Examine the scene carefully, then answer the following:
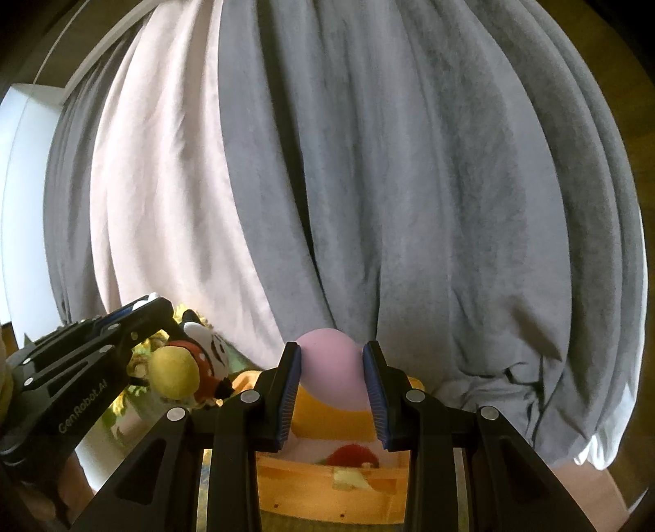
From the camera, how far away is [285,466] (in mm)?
204

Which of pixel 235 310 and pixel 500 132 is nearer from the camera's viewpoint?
pixel 500 132

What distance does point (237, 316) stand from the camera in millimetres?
456

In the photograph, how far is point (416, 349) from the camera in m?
0.362

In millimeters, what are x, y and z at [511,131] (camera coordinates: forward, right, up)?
(211, 223, 186)

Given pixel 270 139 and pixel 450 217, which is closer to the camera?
pixel 270 139

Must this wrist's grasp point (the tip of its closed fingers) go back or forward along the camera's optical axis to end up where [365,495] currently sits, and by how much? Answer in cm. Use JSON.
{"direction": "forward", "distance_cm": 7.8}

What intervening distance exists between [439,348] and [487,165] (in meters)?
0.281

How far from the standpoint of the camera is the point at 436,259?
0.318 m

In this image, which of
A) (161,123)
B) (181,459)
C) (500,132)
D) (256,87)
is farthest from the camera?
(161,123)

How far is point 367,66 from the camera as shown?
0.916ft

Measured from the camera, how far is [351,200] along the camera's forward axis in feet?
1.123

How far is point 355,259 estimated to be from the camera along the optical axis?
36.4cm

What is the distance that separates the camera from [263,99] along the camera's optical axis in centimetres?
29.3

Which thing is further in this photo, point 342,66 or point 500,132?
point 342,66

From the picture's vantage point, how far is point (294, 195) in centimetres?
36.2

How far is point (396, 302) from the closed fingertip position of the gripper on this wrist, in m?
0.238

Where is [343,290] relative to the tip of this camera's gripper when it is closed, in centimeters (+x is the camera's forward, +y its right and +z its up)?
(24.5, 1.7, 2.3)

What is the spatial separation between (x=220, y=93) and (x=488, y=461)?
596mm

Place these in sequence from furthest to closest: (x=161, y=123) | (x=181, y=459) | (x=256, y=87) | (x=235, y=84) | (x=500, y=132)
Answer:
(x=161, y=123) > (x=235, y=84) > (x=256, y=87) > (x=500, y=132) > (x=181, y=459)

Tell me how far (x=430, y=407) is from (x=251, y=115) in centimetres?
41.1

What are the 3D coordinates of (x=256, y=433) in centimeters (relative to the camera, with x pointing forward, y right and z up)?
(6.0, -2.2, -4.4)

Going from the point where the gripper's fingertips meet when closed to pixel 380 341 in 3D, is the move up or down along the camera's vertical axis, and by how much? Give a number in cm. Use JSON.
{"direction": "down", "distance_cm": 5.6}

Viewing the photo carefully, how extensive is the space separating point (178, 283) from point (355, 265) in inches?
13.93

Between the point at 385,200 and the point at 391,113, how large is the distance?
0.124 metres

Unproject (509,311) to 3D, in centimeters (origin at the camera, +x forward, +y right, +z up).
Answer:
(29.5, 25.7, -4.4)

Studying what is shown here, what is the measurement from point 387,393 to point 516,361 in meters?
0.408
